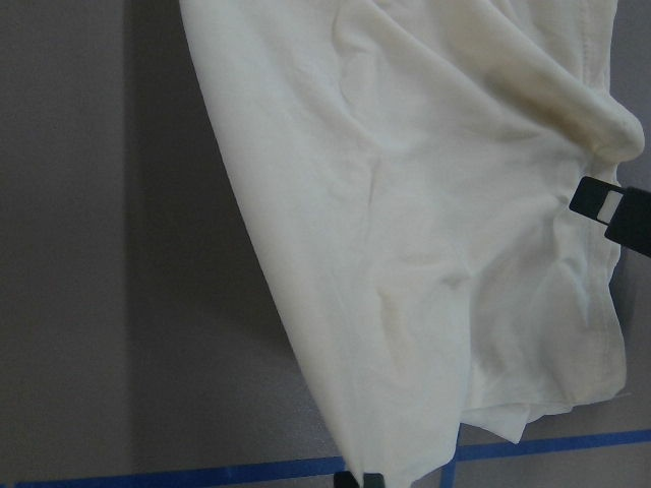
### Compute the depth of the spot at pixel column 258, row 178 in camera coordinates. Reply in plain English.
That's 18.2 centimeters.

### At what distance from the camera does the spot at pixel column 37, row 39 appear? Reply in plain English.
Maybe 20.1 centimeters.

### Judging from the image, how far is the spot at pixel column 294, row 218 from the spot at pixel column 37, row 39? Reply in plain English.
My estimate is 13.7 centimeters.

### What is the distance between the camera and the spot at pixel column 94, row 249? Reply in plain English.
I'd estimate 21.6 centimeters.

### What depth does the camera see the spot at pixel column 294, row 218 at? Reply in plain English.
18.3 centimeters or so.

